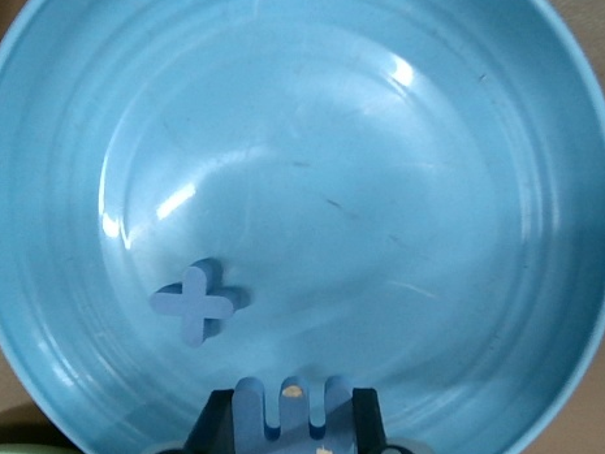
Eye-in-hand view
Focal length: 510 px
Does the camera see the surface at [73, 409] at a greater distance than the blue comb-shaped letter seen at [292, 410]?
yes
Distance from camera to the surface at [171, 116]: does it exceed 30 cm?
no
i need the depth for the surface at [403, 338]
The surface at [403, 338] lies at roughly 17.4 cm from the camera.
